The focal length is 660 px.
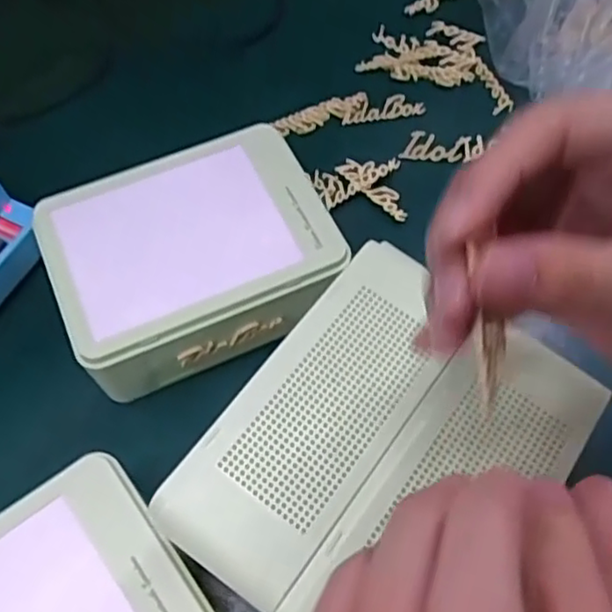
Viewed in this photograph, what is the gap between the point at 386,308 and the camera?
0.817 feet

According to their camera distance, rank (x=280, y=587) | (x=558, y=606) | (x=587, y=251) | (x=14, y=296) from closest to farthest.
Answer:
(x=558, y=606), (x=587, y=251), (x=280, y=587), (x=14, y=296)

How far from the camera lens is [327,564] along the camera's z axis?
20.8cm

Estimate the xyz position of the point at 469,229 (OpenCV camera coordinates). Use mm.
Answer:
(38, -18, 153)

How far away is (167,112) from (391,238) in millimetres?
242

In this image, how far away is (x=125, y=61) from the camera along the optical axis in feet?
1.653

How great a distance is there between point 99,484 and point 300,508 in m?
0.098

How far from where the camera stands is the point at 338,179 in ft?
1.325

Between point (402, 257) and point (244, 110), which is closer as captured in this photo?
point (402, 257)

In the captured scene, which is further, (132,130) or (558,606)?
(132,130)

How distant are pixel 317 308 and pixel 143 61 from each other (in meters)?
0.344

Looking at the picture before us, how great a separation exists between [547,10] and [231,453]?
33.7 centimetres

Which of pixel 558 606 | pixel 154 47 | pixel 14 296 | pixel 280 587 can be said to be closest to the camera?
pixel 558 606

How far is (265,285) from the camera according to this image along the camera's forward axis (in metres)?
0.314

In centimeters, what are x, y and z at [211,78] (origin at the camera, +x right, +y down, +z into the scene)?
(-7.7, -18.5, 53.2)

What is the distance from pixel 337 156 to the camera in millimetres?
415

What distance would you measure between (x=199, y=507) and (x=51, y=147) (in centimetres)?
38.2

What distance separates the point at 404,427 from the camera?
0.734ft

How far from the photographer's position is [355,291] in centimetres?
25.3

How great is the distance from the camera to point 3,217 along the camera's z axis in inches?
14.37

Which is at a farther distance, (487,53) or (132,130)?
(132,130)

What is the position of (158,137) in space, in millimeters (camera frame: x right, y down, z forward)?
(-120, -137, 532)

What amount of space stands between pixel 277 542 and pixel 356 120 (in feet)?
0.987
